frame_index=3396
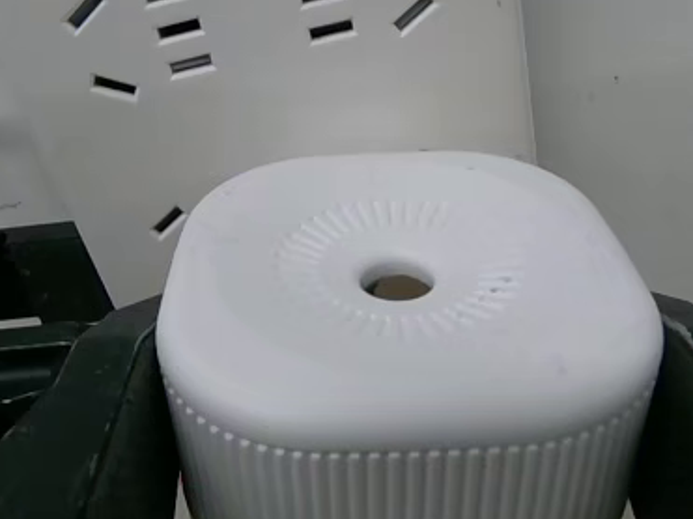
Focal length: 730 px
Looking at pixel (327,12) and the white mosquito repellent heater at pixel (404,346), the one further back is pixel (327,12).
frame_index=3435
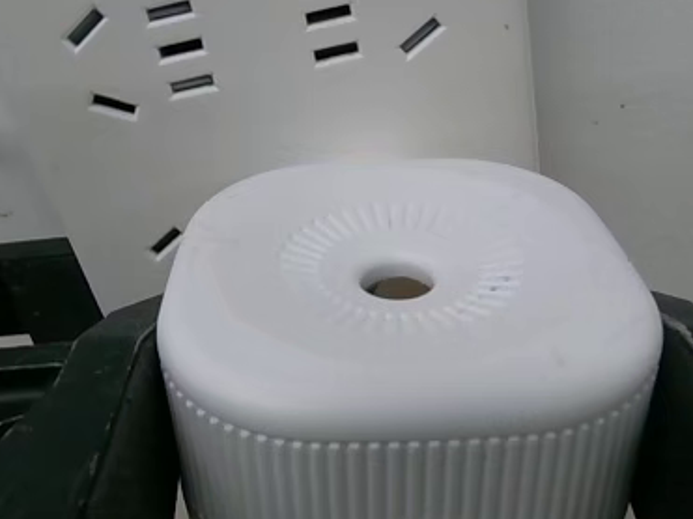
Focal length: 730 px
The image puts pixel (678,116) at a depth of 145 millimeters.
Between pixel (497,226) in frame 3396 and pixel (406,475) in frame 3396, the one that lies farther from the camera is pixel (497,226) in frame 3396.
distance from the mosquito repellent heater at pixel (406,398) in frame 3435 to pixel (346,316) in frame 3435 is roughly 13 millimeters
